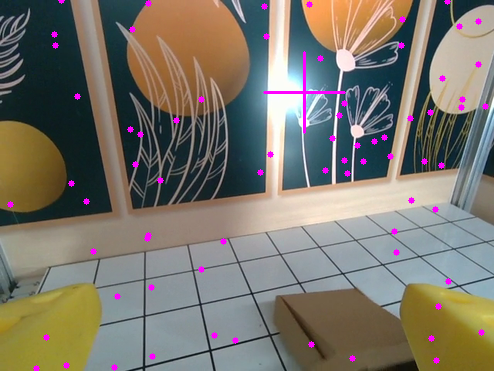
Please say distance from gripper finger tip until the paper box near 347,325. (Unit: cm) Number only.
40.8
